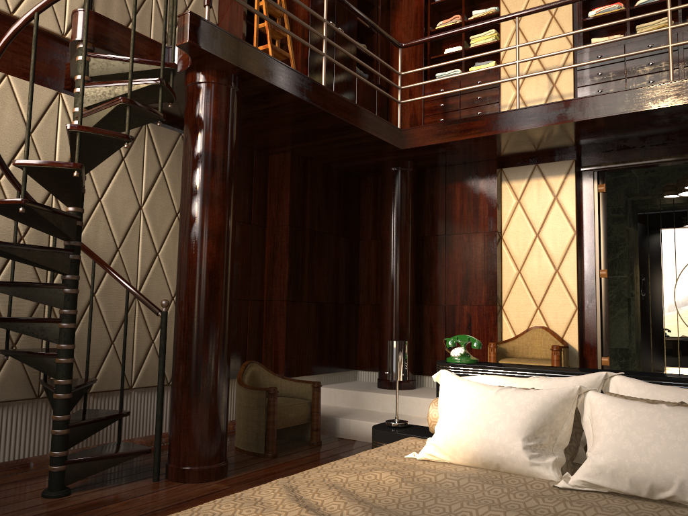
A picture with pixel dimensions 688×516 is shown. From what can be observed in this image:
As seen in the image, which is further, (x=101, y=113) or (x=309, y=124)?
(x=309, y=124)

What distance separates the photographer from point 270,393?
3682 mm

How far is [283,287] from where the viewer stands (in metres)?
4.77

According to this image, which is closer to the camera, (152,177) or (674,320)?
(152,177)

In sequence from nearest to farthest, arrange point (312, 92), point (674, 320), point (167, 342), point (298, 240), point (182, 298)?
1. point (182, 298)
2. point (312, 92)
3. point (167, 342)
4. point (298, 240)
5. point (674, 320)

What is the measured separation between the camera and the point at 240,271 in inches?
183

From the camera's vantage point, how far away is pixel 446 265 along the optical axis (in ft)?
16.9

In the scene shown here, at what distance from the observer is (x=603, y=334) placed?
4629mm

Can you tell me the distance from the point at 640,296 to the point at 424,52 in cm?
329

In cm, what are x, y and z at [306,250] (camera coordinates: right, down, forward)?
(-32, -6, 497)

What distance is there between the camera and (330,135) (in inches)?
174

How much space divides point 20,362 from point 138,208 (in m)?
1.19

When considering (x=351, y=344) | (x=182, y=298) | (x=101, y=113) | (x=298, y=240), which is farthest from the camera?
(x=351, y=344)

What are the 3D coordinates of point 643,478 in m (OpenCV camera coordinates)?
(0.81, 0.59, 1.60)

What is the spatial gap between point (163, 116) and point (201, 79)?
47 cm

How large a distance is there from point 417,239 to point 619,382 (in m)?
3.21

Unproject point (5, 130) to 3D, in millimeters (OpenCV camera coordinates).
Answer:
(-1830, -692, 3223)

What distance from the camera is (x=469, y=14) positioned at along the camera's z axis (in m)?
5.61

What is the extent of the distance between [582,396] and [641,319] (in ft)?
15.5

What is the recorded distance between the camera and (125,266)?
3.82 meters

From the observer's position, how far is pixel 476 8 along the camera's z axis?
18.8 feet

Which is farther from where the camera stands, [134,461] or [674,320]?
[674,320]

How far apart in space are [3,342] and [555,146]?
155 inches
